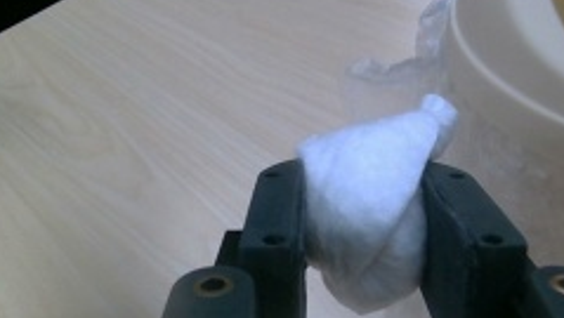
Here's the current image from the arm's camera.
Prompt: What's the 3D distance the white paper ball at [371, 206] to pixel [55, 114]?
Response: 0.368 m.

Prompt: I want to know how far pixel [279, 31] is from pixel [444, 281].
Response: 0.369 m.

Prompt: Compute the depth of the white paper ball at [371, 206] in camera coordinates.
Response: 0.093 m.

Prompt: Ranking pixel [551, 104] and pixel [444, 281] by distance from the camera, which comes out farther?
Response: Pixel [551, 104].

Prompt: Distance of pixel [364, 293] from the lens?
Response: 0.094 m.

